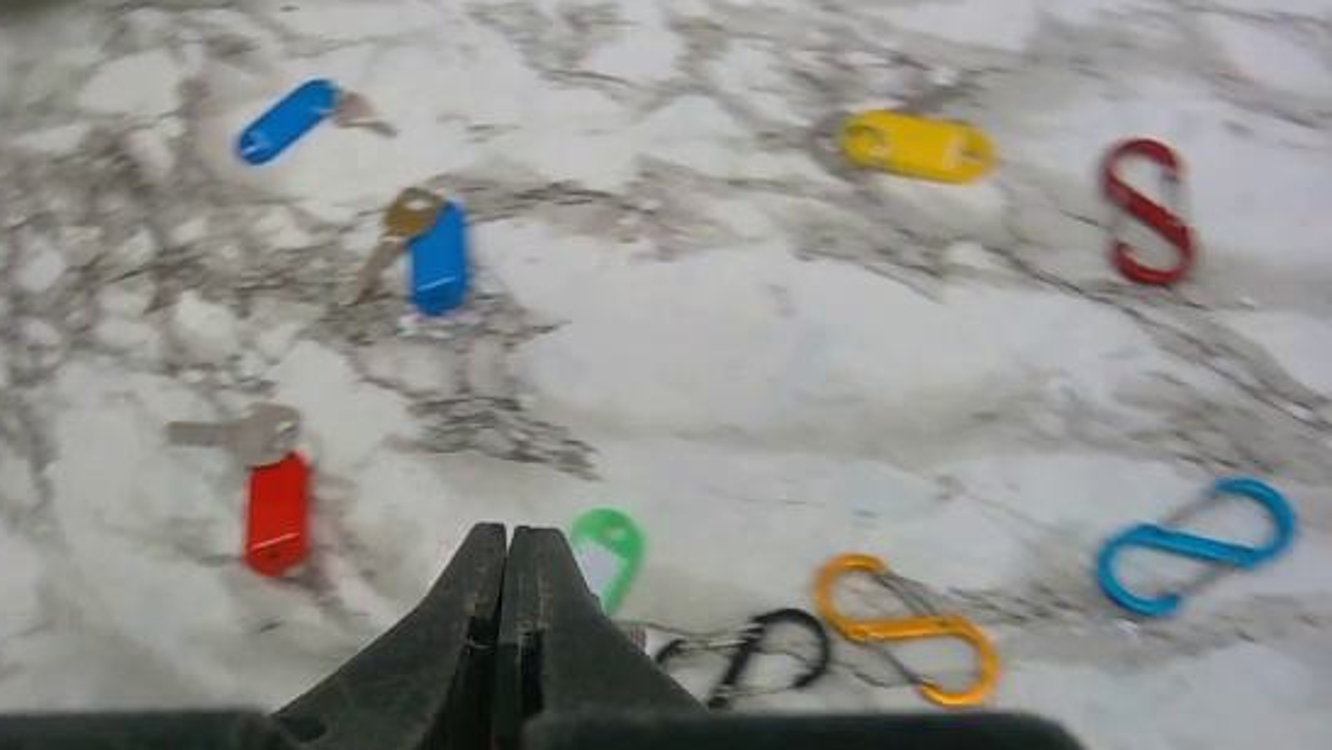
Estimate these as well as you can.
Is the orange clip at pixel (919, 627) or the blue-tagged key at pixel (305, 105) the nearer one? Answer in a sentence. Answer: Comparing the orange clip at pixel (919, 627) and the blue-tagged key at pixel (305, 105), the smaller distance from the camera belongs to the orange clip.
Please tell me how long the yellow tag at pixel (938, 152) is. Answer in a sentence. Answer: The actual length of the yellow tag at pixel (938, 152) is close to 0.049 m.
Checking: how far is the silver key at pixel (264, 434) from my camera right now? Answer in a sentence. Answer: The estimated depth of the silver key at pixel (264, 434) from the camera is 0.333 m.
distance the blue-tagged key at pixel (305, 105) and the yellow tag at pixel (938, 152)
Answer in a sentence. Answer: From the blue-tagged key at pixel (305, 105) to the yellow tag at pixel (938, 152) it is 0.247 m.
